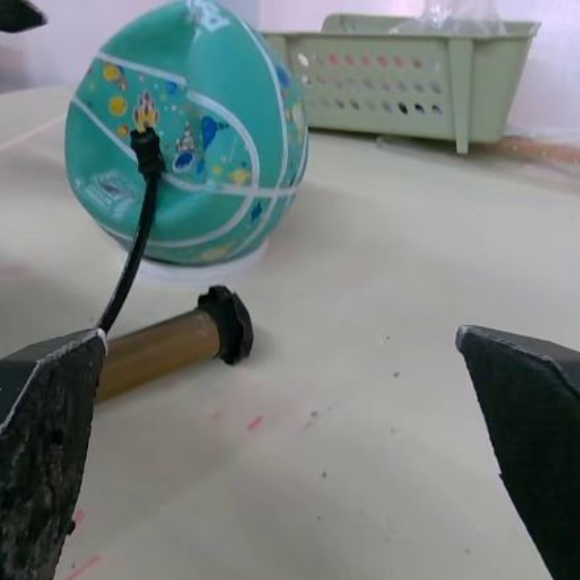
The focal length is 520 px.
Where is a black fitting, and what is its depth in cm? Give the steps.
Location: (225, 308)
Endpoints: (214, 287), (243, 358)
Apparent size = √((243 - 214)² + (358 - 287)²) = 77 px
Physical size ≈ 4.2 cm
Depth = focal length × physical size / apparent size = 520 × 4.2 / 77 = 28.4 cm
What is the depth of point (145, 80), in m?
0.354
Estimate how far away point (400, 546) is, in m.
0.206
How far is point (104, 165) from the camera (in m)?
0.352
